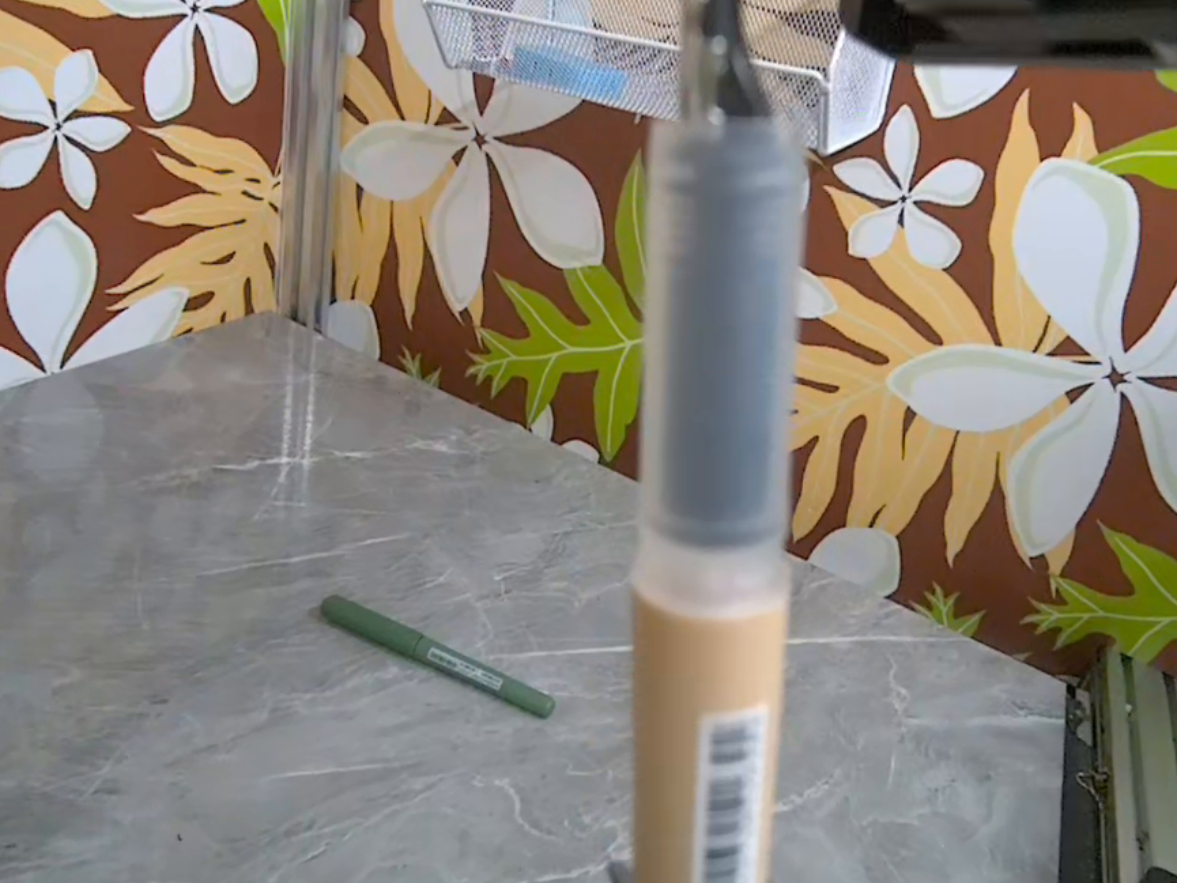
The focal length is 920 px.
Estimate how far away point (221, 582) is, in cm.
50.6
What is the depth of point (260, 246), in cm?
78.9
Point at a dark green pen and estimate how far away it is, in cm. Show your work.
Location: (437, 660)
Endpoints: (321, 603), (552, 709)
Span in pixels = sqrt((552 - 321)**2 + (709 - 603)**2) = 254 px
True span ~ 13.9 cm
Depth = focal length * true span / span in pixels = 920 * 13.9 / 254 = 50.3 cm
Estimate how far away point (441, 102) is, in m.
0.739
